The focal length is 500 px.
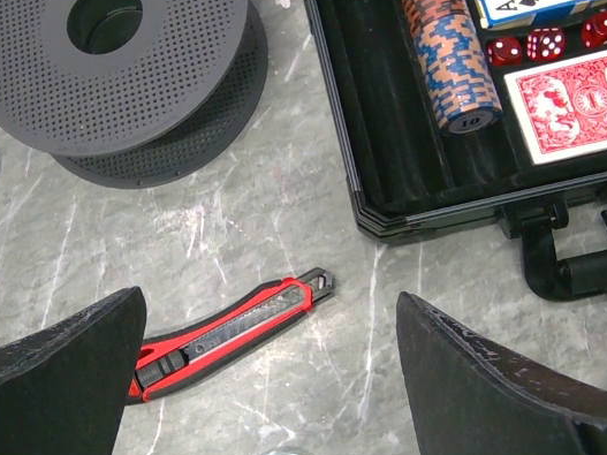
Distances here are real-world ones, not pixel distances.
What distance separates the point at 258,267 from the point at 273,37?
180 mm

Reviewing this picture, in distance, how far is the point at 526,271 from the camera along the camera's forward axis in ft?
0.990

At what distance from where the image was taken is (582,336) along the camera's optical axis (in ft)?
1.015

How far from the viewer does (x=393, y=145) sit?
34.5cm

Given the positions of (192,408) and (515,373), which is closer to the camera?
(515,373)

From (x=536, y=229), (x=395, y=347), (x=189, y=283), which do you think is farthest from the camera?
(x=189, y=283)

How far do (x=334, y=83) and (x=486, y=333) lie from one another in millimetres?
185

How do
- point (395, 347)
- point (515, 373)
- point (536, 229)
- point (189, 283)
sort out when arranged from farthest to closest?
1. point (189, 283)
2. point (395, 347)
3. point (536, 229)
4. point (515, 373)

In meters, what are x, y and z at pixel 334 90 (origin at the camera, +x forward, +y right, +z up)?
(0.314, 0.019, 0.085)

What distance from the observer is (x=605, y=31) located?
33.0cm

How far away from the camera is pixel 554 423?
0.061 m

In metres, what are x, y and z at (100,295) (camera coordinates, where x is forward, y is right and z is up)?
(0.355, -0.147, -0.049)

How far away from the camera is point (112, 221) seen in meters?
0.368

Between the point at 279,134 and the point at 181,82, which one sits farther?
the point at 279,134

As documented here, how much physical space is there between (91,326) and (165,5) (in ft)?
0.922

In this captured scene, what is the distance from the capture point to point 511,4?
1.112 feet

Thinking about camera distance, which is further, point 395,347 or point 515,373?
point 395,347

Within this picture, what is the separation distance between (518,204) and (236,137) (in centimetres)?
19.9

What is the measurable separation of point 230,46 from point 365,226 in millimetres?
140

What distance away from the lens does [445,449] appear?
0.337 ft

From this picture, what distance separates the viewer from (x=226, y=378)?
12.97 inches

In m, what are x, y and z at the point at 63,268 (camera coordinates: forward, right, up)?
(0.363, -0.179, -0.031)

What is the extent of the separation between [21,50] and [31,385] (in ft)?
1.073
